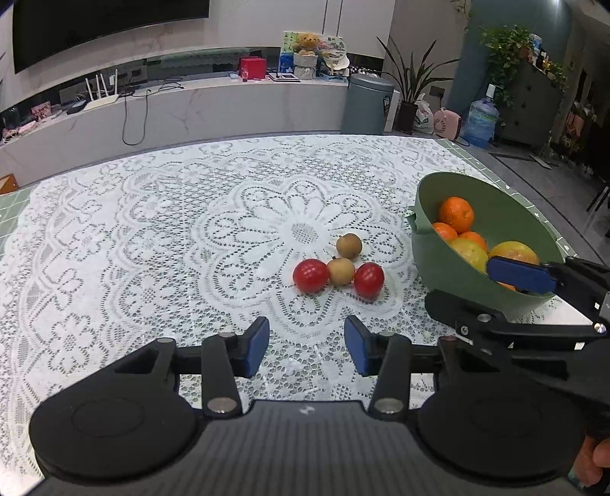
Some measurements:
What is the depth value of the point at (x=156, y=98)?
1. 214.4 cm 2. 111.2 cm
2.
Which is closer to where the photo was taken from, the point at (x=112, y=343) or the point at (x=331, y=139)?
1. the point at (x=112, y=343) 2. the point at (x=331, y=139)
1.
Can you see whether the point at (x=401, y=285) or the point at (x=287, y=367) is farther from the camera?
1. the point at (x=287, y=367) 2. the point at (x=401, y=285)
2.
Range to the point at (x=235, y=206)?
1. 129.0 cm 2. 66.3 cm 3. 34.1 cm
3.
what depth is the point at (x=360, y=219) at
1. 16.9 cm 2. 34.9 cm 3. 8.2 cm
2.
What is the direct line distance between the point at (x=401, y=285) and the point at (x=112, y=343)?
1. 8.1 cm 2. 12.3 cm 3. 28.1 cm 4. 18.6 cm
3.
